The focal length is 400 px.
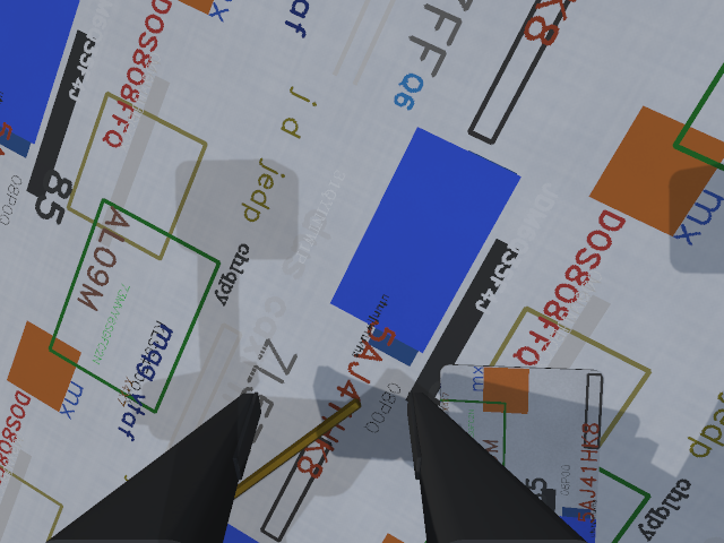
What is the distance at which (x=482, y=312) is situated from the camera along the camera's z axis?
0.139 m

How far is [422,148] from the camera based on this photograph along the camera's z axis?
13.5 cm

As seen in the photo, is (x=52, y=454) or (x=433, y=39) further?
(x=52, y=454)

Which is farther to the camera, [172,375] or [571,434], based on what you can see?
[172,375]

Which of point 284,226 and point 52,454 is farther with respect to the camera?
point 52,454

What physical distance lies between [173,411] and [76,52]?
14.5 centimetres

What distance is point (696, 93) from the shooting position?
0.120 meters

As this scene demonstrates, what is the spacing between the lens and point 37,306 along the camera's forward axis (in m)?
0.168

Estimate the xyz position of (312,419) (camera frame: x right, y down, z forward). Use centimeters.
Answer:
(-1.9, 5.7, 15.4)

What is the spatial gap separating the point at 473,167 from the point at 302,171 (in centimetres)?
6.0

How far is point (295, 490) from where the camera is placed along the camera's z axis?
0.159 meters

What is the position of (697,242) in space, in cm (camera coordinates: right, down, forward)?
(10.6, -0.9, 12.5)

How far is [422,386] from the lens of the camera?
145 mm

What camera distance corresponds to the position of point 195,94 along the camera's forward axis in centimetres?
14.6

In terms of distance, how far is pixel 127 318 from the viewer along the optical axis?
0.532 feet

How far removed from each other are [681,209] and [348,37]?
4.78 inches

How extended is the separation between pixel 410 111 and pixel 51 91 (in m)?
0.141
